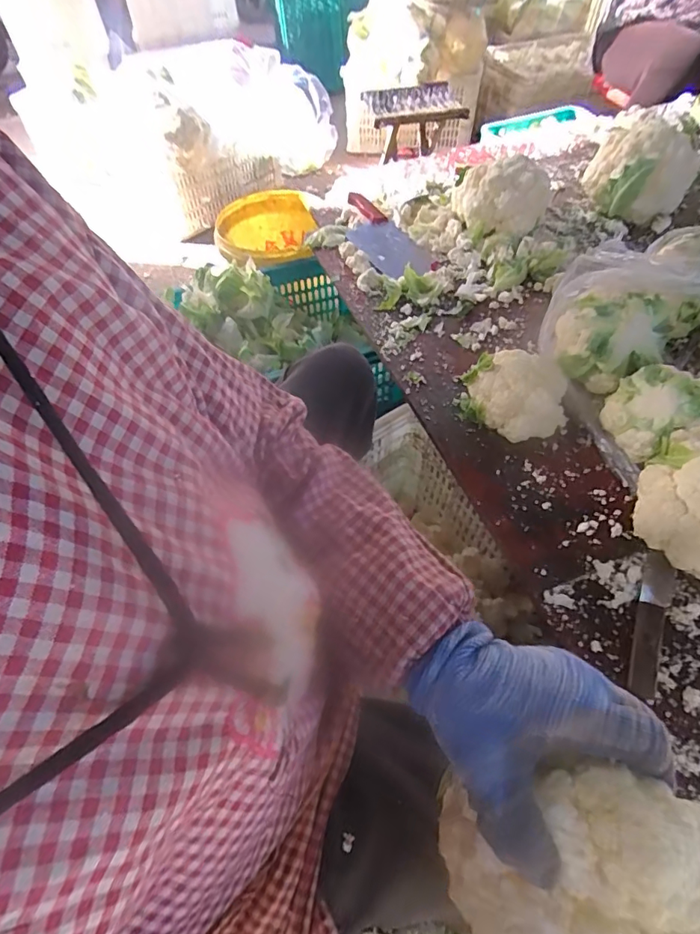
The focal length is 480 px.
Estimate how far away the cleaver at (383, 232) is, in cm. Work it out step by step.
Endpoints: (348, 194), (433, 268)
Physical size: about 21.6 cm
Apparent size = sqrt((433 - 348)^2 + (268 - 194)^2) = 113 px
Depth = focal length * physical size / apparent size = 480 * 21.6 / 113 = 91.8 cm
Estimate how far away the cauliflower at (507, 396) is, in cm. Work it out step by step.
Endpoints: (462, 382), (567, 382)
Physical size: about 13.6 cm
Apparent size = 567 - 462 = 105 px
Depth = focal length * physical size / apparent size = 480 * 13.6 / 105 = 62.2 cm
